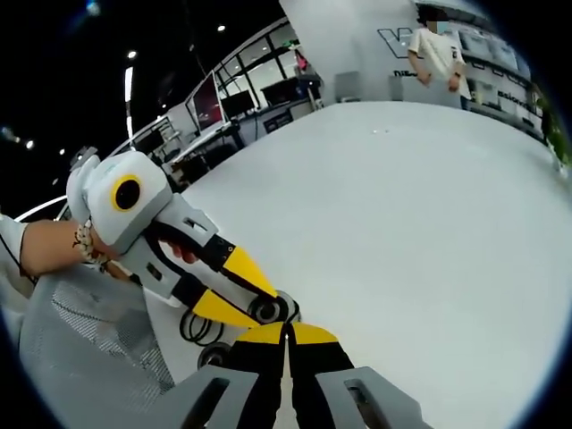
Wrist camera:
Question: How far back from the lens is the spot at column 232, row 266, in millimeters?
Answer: roughly 138 mm

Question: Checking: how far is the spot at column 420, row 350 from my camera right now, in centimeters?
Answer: roughly 8.8 cm

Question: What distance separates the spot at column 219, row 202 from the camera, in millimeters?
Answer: roughly 360 mm

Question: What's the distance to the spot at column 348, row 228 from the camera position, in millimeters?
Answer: roughly 198 mm

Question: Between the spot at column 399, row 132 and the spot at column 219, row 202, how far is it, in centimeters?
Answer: roughly 44.2 cm

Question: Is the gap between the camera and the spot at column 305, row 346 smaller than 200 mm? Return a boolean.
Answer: true

